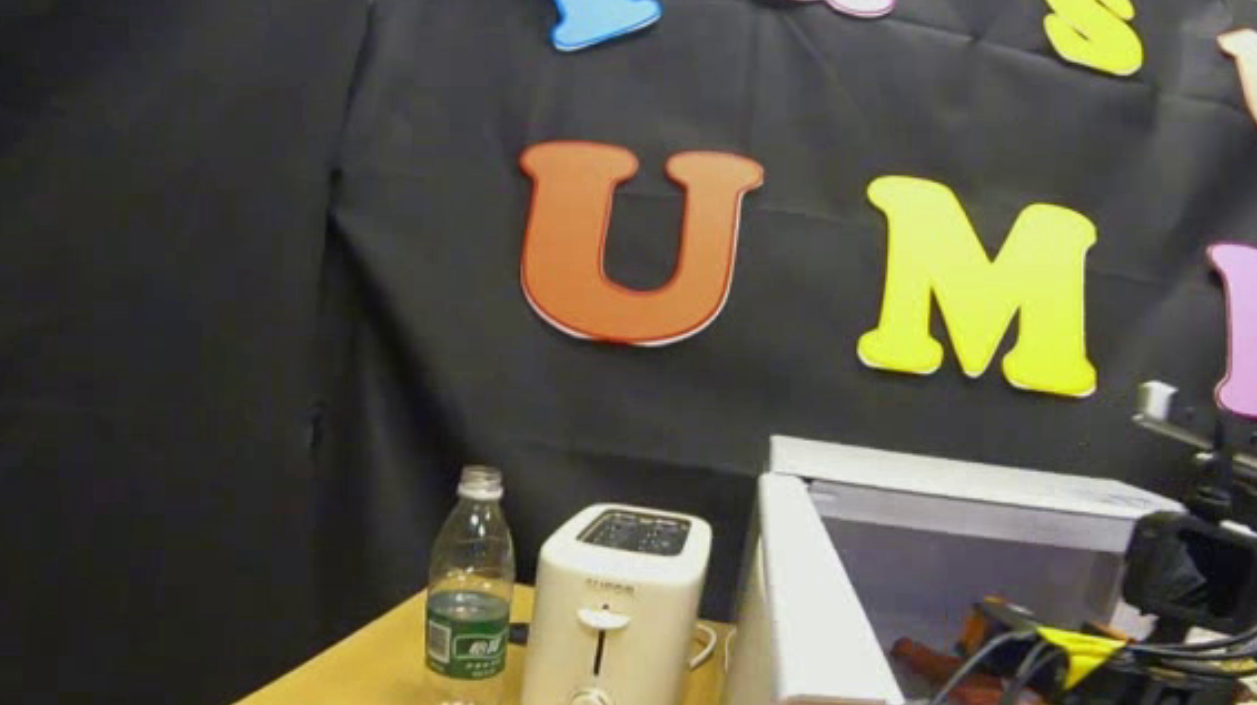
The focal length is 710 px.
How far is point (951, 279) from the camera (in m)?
0.79
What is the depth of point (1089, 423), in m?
0.75
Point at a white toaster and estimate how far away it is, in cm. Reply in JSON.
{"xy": [626, 554], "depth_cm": 49.0}
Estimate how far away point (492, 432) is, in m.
0.86
